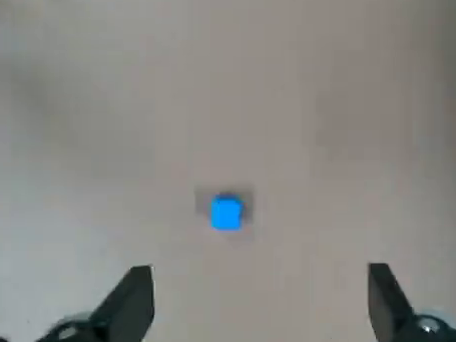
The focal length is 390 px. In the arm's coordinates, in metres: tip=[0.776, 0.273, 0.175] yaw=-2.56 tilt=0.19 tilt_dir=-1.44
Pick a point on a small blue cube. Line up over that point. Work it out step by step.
Small blue cube: at (226, 210)
Spot straight below the gripper: (258, 210)
Offset right in the picture ≈ -0.025 m
Offset up in the picture ≈ 0.002 m
Picture right, in the arm's axes = (cos(yaw), sin(yaw)) = (cos(-2.56), sin(-2.56)) = (-0.836, -0.549)
Picture up, in the arm's axes = (-sin(yaw), cos(yaw)) = (0.549, -0.836)
Move = offset right × picture right + offset up × picture up = -0.025 × (-0.836, -0.549) + 0.002 × (0.549, -0.836) = (0.022, 0.012) m
New position = tip + move = (0.776, 0.273) + (0.022, 0.012) = (0.798, 0.285) m
Length of the move = √(0.022² + 0.012²) = 0.025 m
Lined up to begin with (within 0.02 m)? 0.025 ≥ 0.02, so no
